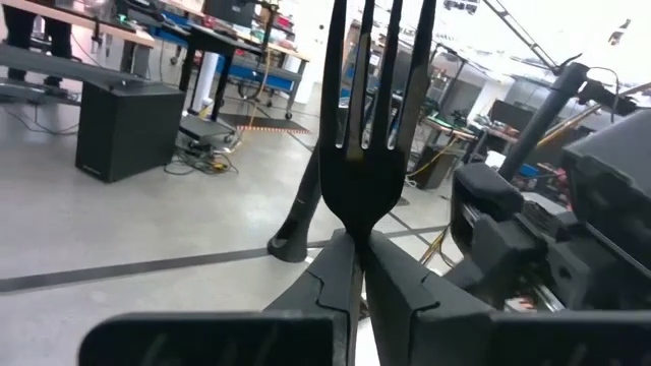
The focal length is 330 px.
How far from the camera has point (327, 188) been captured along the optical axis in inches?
3.86

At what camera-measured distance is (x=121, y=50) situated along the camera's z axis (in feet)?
8.433

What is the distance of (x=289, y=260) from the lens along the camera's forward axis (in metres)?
1.967

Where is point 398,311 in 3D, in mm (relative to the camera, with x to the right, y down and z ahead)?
(14, 25, 66)

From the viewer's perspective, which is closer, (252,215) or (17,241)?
(17,241)

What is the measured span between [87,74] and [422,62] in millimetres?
2471

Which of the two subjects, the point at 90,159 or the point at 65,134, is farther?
the point at 65,134

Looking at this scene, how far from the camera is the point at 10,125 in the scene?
7.018 feet

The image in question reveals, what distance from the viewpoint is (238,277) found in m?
1.689

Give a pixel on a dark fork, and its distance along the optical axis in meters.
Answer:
[368, 153], 0.095 meters

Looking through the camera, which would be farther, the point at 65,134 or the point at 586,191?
the point at 65,134

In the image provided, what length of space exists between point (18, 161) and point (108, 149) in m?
0.494

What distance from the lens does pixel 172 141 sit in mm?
2451

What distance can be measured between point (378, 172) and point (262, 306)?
1.614 m

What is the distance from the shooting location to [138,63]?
90.12 inches

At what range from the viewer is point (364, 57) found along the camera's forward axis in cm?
9.1

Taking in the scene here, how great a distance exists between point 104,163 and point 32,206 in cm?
43.5

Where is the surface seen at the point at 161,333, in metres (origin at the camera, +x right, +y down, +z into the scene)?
(-0.018, 0.016, 0.035)
